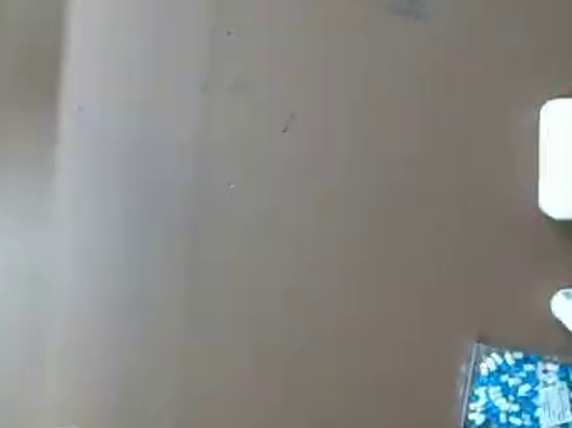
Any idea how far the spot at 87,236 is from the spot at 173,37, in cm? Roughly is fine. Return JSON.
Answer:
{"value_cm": 20}
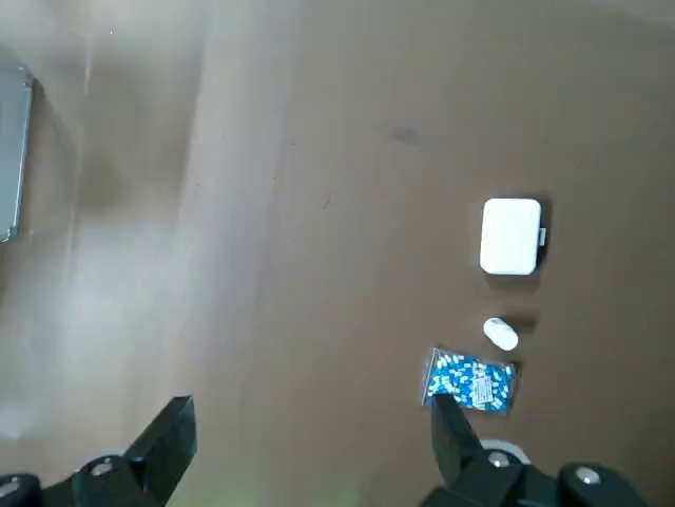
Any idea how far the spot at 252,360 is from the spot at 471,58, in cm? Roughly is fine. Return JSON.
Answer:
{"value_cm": 55}
